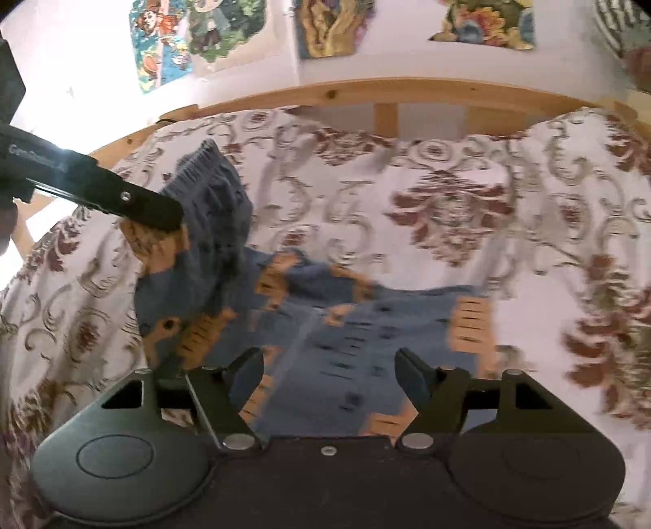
Q1. If I drew a straight line from point (276, 289) to point (151, 174), how long would it be?
A. 13in B. 6in C. 20in D. 9in
A1. A.

Q2. For this image, determine the depth of point (538, 271).
A. 10in B. 15in
A2. A.

Q3. Estimate the camera's range to point (276, 289).
A. 7in B. 12in
A3. B.

Q4. Ranking point (82, 226) and point (458, 283) by distance from the camera, which comes out farther?
A. point (458, 283) B. point (82, 226)
A4. B.

Q5. Does point (302, 239) or point (151, 174) sit farther from the camera?
A. point (151, 174) B. point (302, 239)
A5. A.

Q6. Estimate depth: point (363, 459).
A. 2in B. 1in
A6. A.

Q7. For the log: distance between point (302, 239) and point (363, 459)?
A. 13in B. 9in C. 6in
A7. A.

Q8. What's the length of the vector from point (538, 271) to point (82, 226)?
A. 79in B. 43in C. 24in D. 13in
A8. C.

